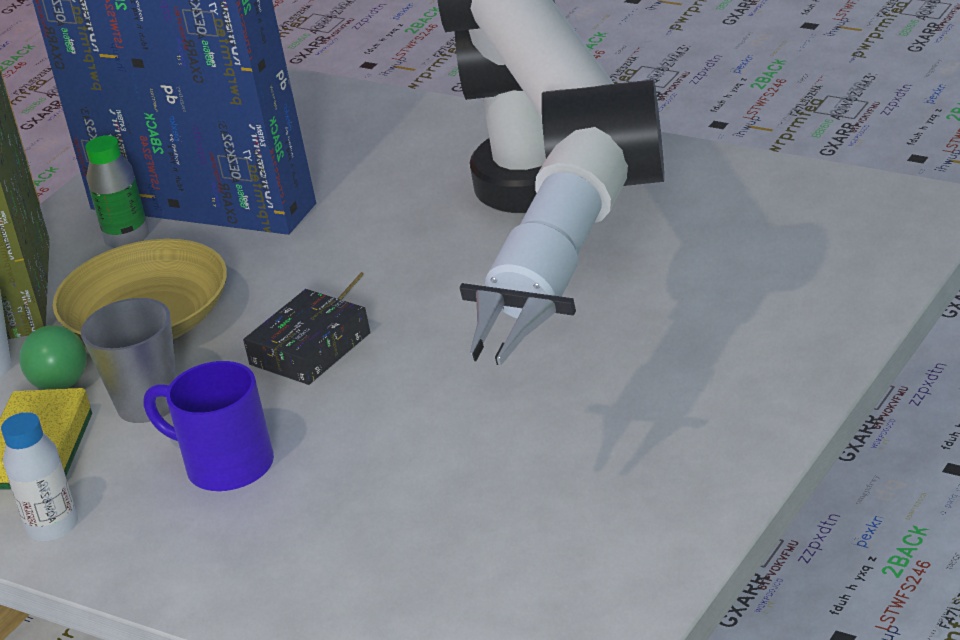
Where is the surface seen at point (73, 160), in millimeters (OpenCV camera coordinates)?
(-664, -260, 3966)

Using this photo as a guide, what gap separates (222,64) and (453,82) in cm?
185.6

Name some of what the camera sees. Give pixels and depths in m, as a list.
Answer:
- bottle (115, 193): 2.233 m
- bowl (145, 275): 2.195 m

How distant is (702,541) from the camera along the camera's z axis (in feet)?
5.899

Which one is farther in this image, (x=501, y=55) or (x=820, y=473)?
(x=501, y=55)

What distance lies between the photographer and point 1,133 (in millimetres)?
2134

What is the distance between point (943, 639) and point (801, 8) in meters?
1.553

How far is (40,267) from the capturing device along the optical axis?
220.8 centimetres

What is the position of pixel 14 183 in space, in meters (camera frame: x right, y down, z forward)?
(-0.412, -0.121, 2.152)

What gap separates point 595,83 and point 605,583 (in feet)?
1.312

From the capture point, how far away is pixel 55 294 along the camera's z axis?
214.5 centimetres

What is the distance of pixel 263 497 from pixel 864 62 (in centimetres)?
215.2

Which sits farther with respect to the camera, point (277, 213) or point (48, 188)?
point (48, 188)

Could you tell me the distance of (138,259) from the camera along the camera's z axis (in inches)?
86.52

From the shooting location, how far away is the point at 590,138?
73.17 inches

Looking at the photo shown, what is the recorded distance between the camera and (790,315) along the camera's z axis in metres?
2.019

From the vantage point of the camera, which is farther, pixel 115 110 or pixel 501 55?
pixel 115 110

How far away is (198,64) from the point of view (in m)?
2.167
